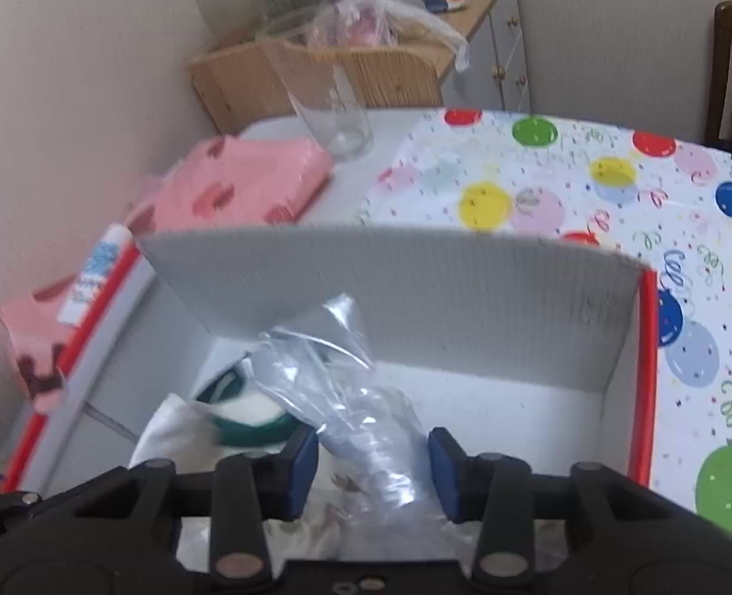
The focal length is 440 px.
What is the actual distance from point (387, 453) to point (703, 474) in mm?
186

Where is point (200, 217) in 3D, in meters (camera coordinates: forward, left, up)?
(0.424, 0.164, 0.081)

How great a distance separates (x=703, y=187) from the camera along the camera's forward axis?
28.7 centimetres

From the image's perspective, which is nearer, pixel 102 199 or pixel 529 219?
pixel 529 219

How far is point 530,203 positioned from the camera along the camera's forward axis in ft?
1.07

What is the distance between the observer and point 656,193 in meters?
0.30

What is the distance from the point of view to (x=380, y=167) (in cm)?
40.2

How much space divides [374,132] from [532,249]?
321 millimetres

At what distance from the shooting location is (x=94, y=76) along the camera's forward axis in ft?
1.41

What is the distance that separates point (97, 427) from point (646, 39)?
44.19 inches

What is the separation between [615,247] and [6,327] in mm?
554

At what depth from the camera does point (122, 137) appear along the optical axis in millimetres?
490

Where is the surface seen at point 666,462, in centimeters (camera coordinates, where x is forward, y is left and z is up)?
(18.9, -16.1, -8.5)

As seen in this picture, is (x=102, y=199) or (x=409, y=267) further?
(x=102, y=199)

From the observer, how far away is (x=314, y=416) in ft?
0.48

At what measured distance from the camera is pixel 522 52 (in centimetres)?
84.9

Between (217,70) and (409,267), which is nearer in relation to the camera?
(409,267)

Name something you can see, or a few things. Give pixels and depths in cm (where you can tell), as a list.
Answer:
- clear plastic bag (348, 403)
- white box (505, 283): 18.8 cm
- low wooden cabinet (372, 72): 44.9 cm
